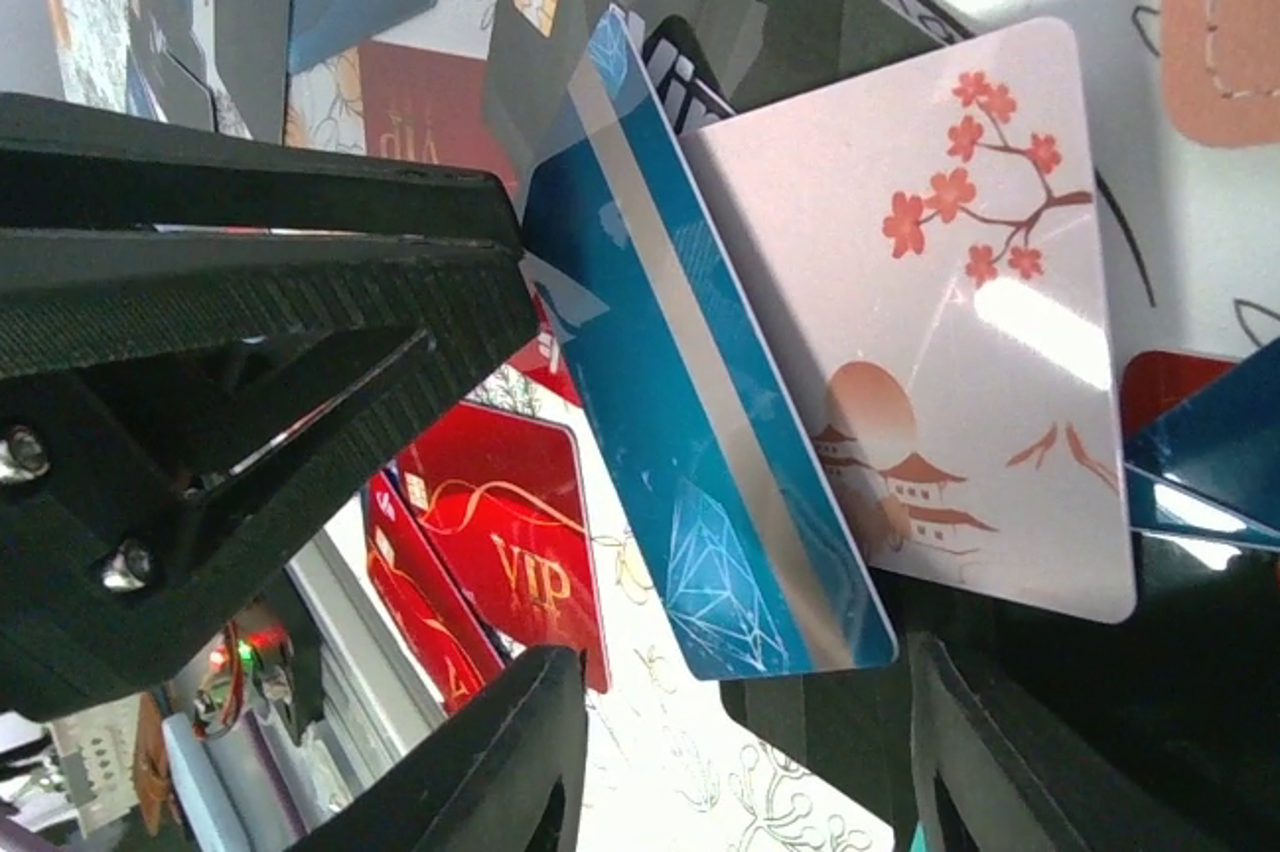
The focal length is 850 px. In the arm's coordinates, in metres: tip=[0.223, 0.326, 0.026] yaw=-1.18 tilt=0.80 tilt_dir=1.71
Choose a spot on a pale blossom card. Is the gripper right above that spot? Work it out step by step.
Pale blossom card: pixel (898, 190)
Where the gripper would land: (840, 639)
Error right in the image ≈ 0.006 m
Error up in the image ≈ 0.054 m
Image right, in the arm's axes = (cos(yaw), sin(yaw)) = (cos(-1.18), sin(-1.18)) = (0.381, -0.925)
Image up, in the arm's axes = (-sin(yaw), cos(yaw)) = (0.925, 0.381)
Move = error right × image right + error up × image up = 0.006 × (0.381, -0.925) + 0.054 × (0.925, 0.381) = (0.052, 0.015) m
Target = tip + move = (0.223, 0.326) + (0.052, 0.015) = (0.275, 0.341) m
Distance to move = √(0.052² + 0.015²) = 0.054 m
Lined up (within 0.02 m)? 0.054 ≥ 0.02, so no
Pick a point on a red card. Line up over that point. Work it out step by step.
Red card: pixel (492, 482)
Where the gripper would land: (840, 639)
Error right in the image ≈ -0.099 m
Error up in the image ≈ -0.007 m (as if seen from straight overhead; perspective puts the point's pixel above the landing spot)
Image right, in the arm's axes = (cos(yaw), sin(yaw)) = (cos(-1.18), sin(-1.18)) = (0.381, -0.925)
Image up, in the arm's axes = (-sin(yaw), cos(yaw)) = (0.925, 0.381)
Move = error right × image right + error up × image up = -0.099 × (0.381, -0.925) + (-0.007) × (0.925, 0.381) = (-0.044, 0.089) m
Target = tip + move = (0.223, 0.326) + (-0.044, 0.089) = (0.179, 0.415) m
Distance to move = √((-0.044)² + 0.089²) = 0.099 m
Lined up before moving (within 0.02 m)? 0.099 ≥ 0.02, so no
